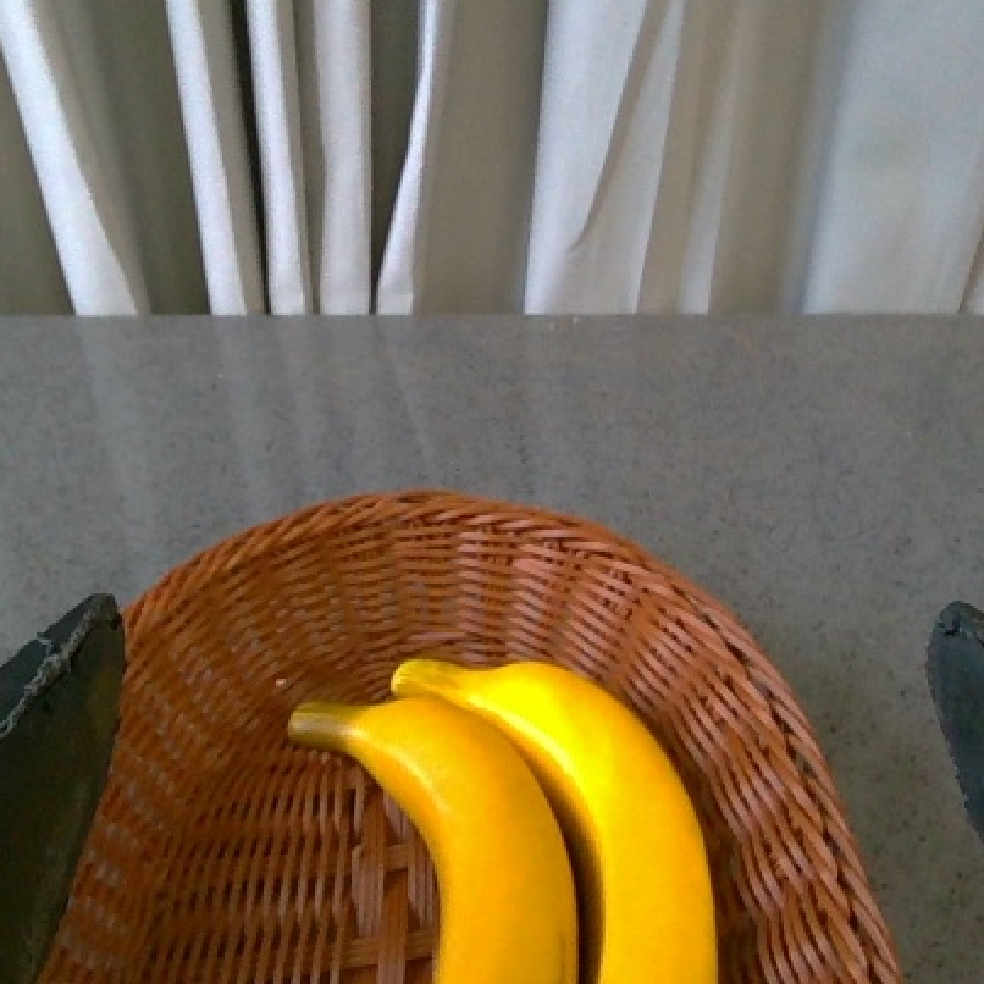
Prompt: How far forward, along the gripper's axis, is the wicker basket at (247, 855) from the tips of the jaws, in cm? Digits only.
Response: 13

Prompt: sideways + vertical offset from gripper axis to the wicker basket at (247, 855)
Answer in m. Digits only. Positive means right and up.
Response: -0.07, -0.22

